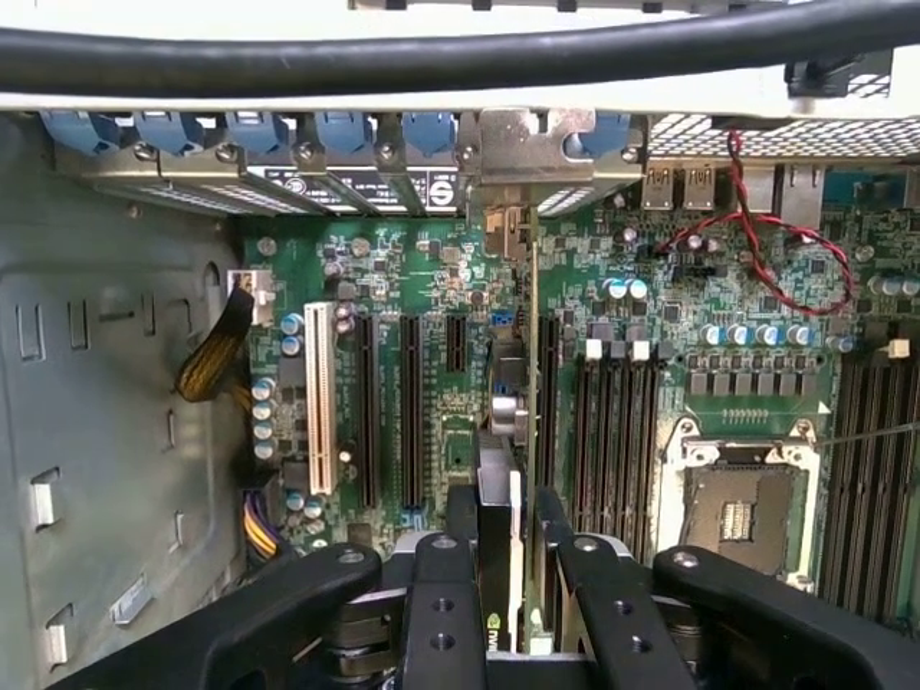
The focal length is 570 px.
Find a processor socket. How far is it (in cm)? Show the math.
Position in the image: (741, 509)
Opposite edges: (656, 496), (815, 505)
Size in the image = √((815 - 656)² + (505 - 496)²) = 159 px
Actual size ≈ 7.9 cm
Depth = focal length × actual size / size in the image = 570 × 7.9 / 159 = 28.3 cm
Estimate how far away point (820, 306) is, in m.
0.258
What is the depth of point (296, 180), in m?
0.154
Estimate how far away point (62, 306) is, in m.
0.147
